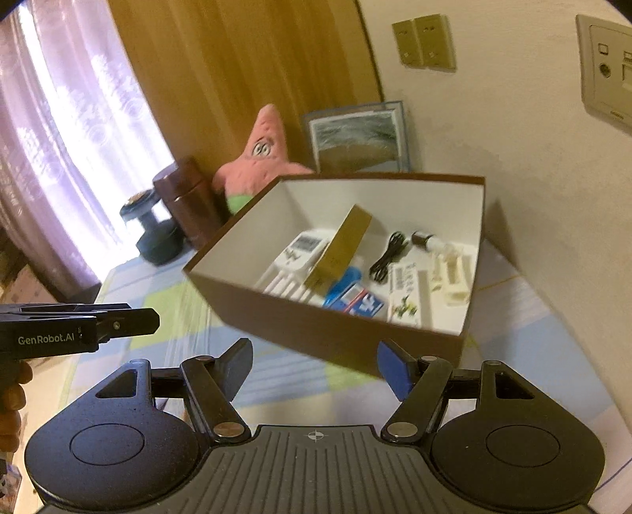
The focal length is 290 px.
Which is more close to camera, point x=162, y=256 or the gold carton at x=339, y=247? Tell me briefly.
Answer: The gold carton at x=339, y=247, it seems.
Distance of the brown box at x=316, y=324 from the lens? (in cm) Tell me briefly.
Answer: I'd estimate 27.4 cm.
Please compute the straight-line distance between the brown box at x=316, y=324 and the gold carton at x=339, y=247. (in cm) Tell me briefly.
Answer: 14.9 cm or so.
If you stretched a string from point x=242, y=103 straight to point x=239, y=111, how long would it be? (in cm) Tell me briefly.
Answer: Around 1.8 cm.
